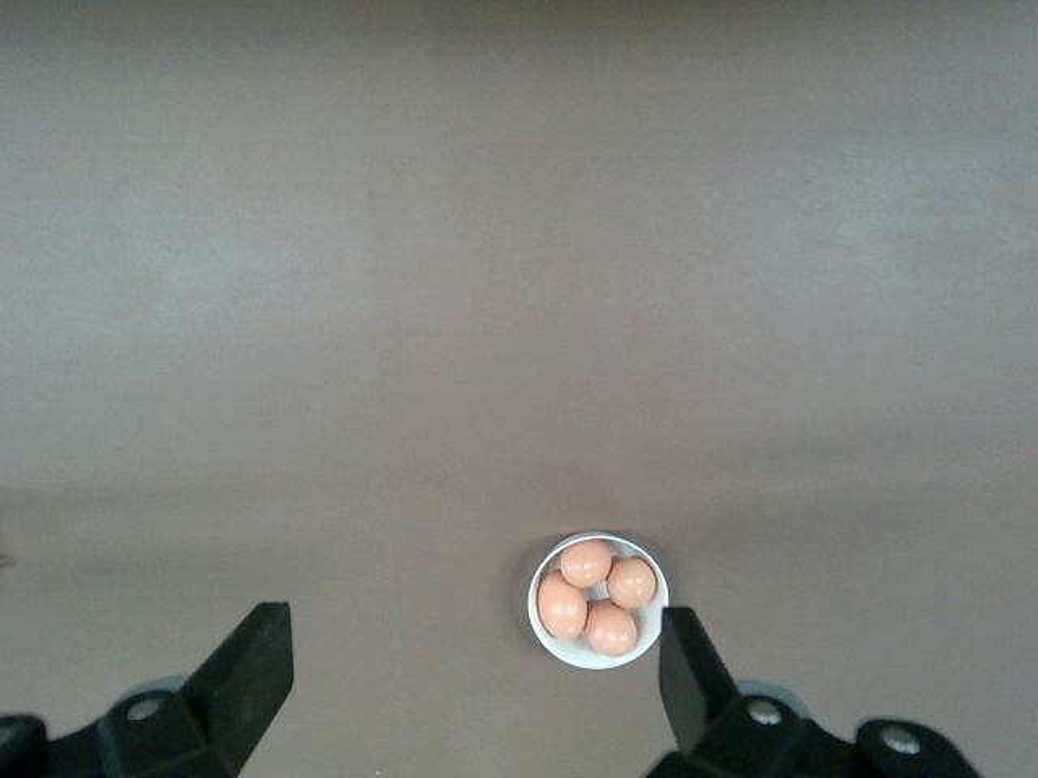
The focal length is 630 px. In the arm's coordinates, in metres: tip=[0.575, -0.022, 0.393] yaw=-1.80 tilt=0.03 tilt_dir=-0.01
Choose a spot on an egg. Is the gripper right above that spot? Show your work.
Egg: pixel (560, 600)
Spot straight below the gripper: (509, 422)
Gap right in the picture ≈ 0.042 m
Gap up in the picture ≈ -0.147 m
Picture right, in the arm's axes = (cos(yaw), sin(yaw)) = (cos(-1.80), sin(-1.80)) = (-0.227, -0.974)
Picture up, in the arm's axes = (-sin(yaw), cos(yaw)) = (0.974, -0.227)
Move = gap right × picture right + gap up × picture up = 0.042 × (-0.227, -0.974) + (-0.147) × (0.974, -0.227) = (-0.153, -0.008) m
New position = tip + move = (0.575, -0.022) + (-0.153, -0.008) = (0.422, -0.030) m
Distance to move = √((-0.153)² + (-0.008)²) = 0.153 m
Lined up (within 0.02 m)? 0.153 ≥ 0.02, so no
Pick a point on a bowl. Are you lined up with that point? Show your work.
Bowl: pixel (574, 652)
Spot straight below the gripper: (509, 422)
Gap right in the picture ≈ 0.055 m
Gap up in the picture ≈ -0.195 m
Picture right, in the arm's axes = (cos(yaw), sin(yaw)) = (cos(-1.80), sin(-1.80)) = (-0.227, -0.974)
Picture up, in the arm's axes = (-sin(yaw), cos(yaw)) = (0.974, -0.227)
Move = gap right × picture right + gap up × picture up = 0.055 × (-0.227, -0.974) + (-0.195) × (0.974, -0.227) = (-0.202, -0.009) m
New position = tip + move = (0.575, -0.022) + (-0.202, -0.009) = (0.373, -0.031) m
Distance to move = √((-0.202)² + (-0.009)²) = 0.202 m
Lined up (within 0.02 m)? 0.202 ≥ 0.02, so no
